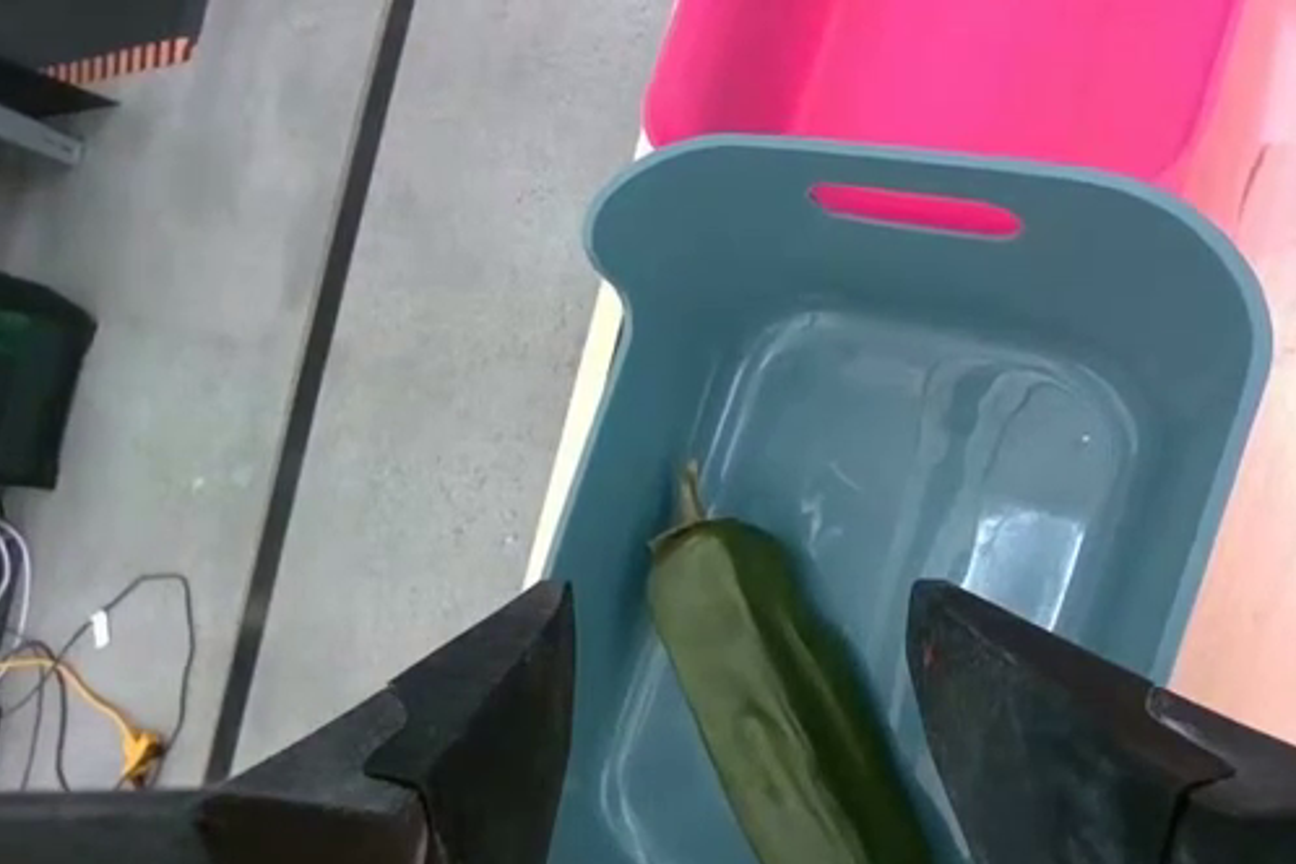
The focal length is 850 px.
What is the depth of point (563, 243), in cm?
136.0
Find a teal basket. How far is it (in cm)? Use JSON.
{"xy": [1177, 313], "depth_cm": 15.9}
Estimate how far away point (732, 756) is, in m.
0.213
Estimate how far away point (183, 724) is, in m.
1.672
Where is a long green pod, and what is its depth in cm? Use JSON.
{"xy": [774, 690], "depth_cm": 21.1}
